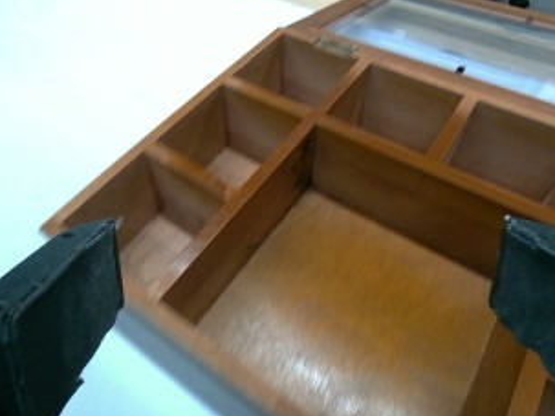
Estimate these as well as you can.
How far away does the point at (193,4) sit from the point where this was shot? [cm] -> 38.4
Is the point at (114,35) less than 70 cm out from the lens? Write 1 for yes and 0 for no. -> 1
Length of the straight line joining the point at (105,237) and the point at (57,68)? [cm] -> 31.4
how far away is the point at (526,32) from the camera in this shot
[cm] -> 33.0
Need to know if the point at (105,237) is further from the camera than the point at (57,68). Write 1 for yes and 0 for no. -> 0
